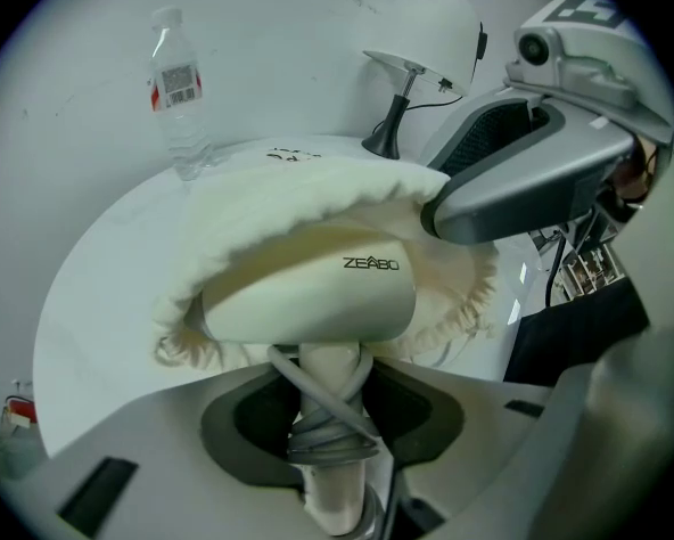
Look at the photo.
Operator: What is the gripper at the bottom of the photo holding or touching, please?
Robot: The hair dryer's handle and its wrapped cord.
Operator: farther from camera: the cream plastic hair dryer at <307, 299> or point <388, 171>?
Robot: the cream plastic hair dryer at <307, 299>
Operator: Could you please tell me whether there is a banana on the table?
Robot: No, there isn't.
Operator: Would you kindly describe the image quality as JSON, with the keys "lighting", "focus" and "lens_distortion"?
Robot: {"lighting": "bright indoor light", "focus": "slightly soft", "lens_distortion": "strong, fisheye-like"}
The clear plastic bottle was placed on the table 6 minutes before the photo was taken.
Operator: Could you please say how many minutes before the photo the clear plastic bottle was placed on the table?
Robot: The clear plastic bottle was placed on the table 6 minutes before the photo was taken.
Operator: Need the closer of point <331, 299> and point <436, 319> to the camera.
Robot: point <331, 299>
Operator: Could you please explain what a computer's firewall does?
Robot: A firewall monitors network traffic and blocks connections that its security rules do not allow.
